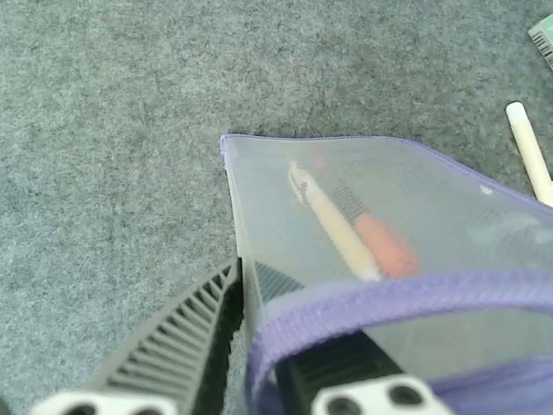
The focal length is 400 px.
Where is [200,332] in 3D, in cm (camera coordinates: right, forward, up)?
(-1.8, 9.6, -3.0)

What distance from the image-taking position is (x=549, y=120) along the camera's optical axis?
0.977 ft

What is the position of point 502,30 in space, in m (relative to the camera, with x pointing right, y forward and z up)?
(0.170, 0.301, 0.133)

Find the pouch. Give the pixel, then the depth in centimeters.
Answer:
(418, 206), 24.0 centimeters

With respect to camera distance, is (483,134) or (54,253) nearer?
(54,253)

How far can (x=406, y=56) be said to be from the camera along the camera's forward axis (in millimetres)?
295

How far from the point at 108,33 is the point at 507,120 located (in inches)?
11.63

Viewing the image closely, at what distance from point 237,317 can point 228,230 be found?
0.522 feet

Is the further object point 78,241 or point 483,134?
point 483,134

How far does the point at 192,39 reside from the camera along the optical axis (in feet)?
0.94

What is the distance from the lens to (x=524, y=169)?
294 mm

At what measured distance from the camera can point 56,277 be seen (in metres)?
0.27

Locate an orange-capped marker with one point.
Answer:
[347,230]

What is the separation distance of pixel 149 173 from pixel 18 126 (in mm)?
95

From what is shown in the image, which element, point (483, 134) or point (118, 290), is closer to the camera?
point (118, 290)

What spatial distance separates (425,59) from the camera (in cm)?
29.5

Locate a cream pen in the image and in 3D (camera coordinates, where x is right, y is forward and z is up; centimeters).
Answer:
(531, 162), at (18.6, 29.1, 3.3)

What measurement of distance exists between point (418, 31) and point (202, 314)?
0.28 metres

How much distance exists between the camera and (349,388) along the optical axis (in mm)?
75

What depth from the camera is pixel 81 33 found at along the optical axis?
0.923 feet
